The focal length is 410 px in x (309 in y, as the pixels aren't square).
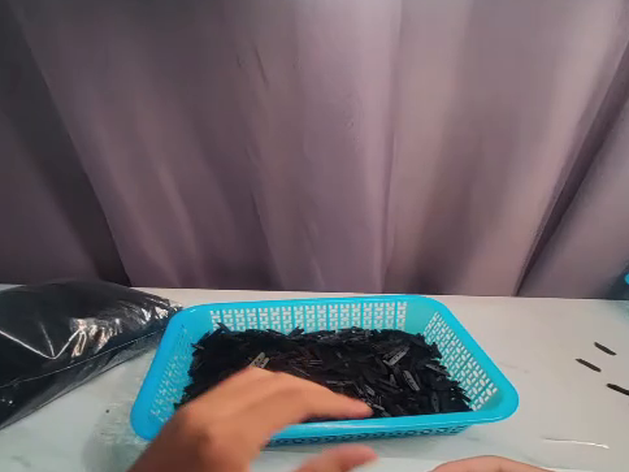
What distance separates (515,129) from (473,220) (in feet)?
0.412

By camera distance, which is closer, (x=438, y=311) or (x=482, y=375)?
(x=482, y=375)

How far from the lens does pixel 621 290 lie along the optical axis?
51.6 centimetres

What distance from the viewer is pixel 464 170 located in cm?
47.1

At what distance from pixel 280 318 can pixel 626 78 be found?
440mm

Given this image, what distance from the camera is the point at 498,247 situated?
1.653 feet

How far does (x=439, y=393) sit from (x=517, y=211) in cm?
28.9

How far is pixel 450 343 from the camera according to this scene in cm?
36.9

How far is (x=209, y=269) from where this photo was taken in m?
0.598

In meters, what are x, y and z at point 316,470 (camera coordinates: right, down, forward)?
(0.001, 0.136, 0.154)

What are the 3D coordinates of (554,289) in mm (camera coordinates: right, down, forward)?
(319, 95, 531)

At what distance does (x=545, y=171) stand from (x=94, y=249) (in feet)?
1.874

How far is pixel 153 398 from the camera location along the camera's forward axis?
28.4 cm

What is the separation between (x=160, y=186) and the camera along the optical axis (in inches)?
21.08

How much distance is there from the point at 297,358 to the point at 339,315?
93 mm

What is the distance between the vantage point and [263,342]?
1.285 feet

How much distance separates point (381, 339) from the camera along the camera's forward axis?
40.1 centimetres

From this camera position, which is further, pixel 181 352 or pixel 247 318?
pixel 247 318

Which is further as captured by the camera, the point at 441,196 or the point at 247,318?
the point at 441,196

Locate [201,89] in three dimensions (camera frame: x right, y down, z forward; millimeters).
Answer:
(-121, -201, 485)

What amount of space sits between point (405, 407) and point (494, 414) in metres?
0.067
